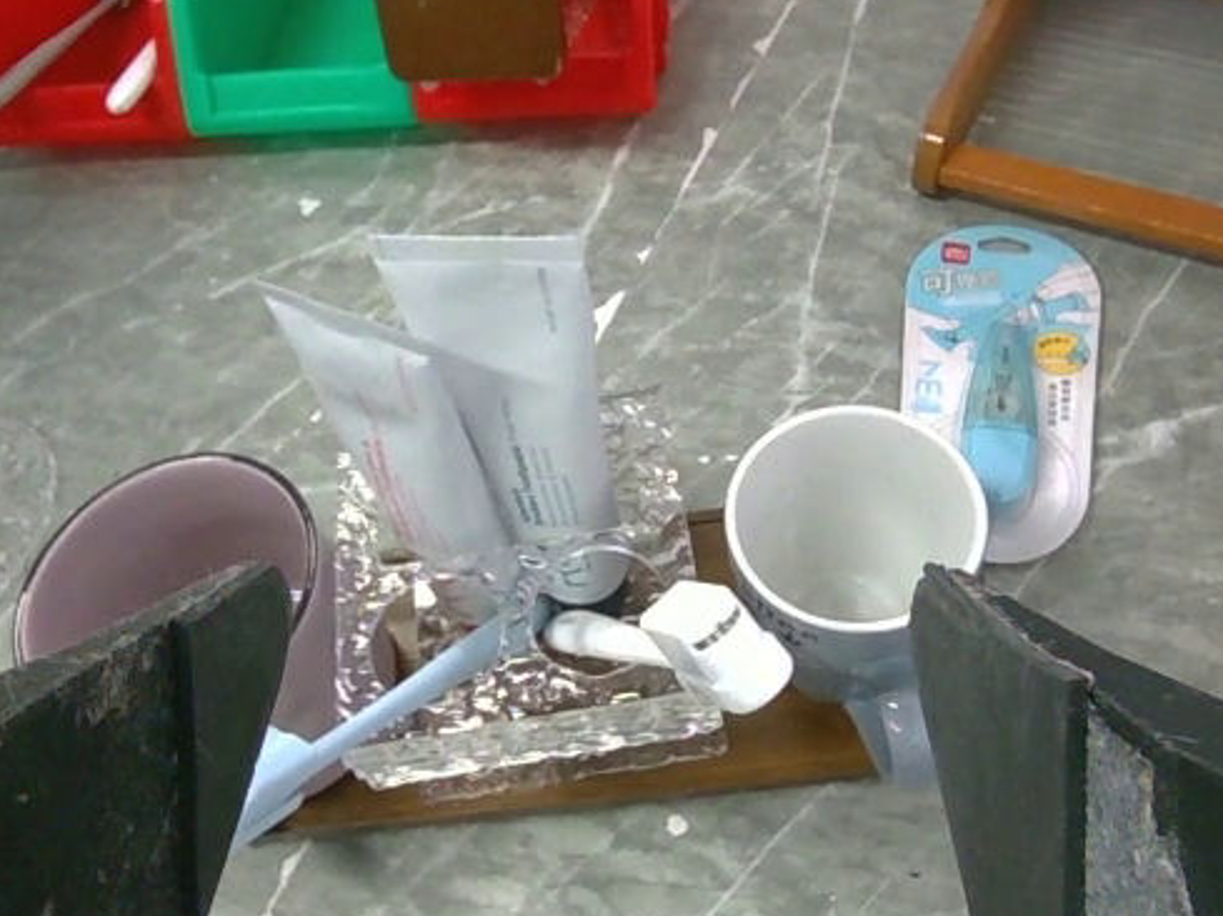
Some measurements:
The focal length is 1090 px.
[request] What distance separates the blue packaged toothbrush at x=1004, y=299 from the white mug at x=856, y=499? A rough figure will do. Don't use digits.
[reply] Seven inches
[request] How wide does the hand have to open to take the blue packaged toothbrush at x=1004, y=299? A rough figure will do. Don't use digits.
[reply] Three inches
[request] In this picture, how far from the camera is the purple cup at x=201, y=516? A rough figure will do. Don't use digits.
[reply] Fourteen inches
[request] Farther one, the white mug at x=856, y=499 or the blue packaged toothbrush at x=1004, y=299?
[reply] The blue packaged toothbrush
